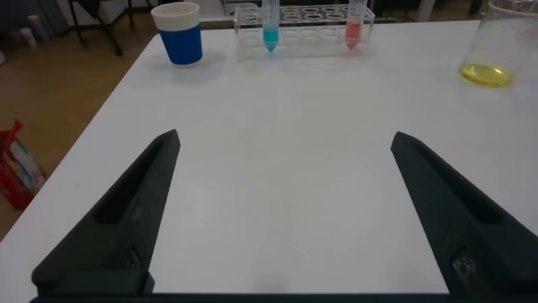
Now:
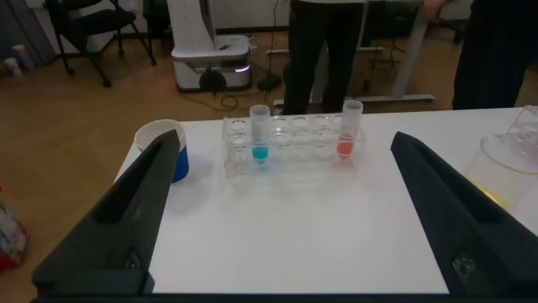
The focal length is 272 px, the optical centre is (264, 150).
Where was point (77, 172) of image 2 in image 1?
hidden
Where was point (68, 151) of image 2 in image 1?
[83, 110]
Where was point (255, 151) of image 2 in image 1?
[265, 33]
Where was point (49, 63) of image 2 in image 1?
[62, 35]
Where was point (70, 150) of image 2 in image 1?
[84, 109]
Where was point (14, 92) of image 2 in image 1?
[30, 60]
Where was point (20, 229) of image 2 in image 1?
[40, 172]
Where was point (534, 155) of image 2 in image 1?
out of view
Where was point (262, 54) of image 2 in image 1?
hidden
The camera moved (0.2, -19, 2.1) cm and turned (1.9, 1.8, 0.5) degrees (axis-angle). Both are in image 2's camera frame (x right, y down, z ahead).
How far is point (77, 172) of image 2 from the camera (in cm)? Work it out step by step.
Same point in image 1: hidden, so can't triangulate
Depth by eye ≈ 149.9 cm
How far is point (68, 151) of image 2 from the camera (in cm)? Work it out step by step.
Same point in image 1: (83, 110)
Lens distortion: small
Corrected for the turn = (83, 110) rotated by (-1.9, -1.8, -0.5) degrees = (71, 120)
Shift in y = 120 - 151 = -31 px
Pixels from centre = 120 - 150 = -30 px
Depth = (focal length * move down - pixels from centre * move ahead) / shift = (272 * (-19) - (-30) * 2.1) / (-31) = (-5168 - (-63)) / (-31) = -5105 / (-31) = 164.7 cm
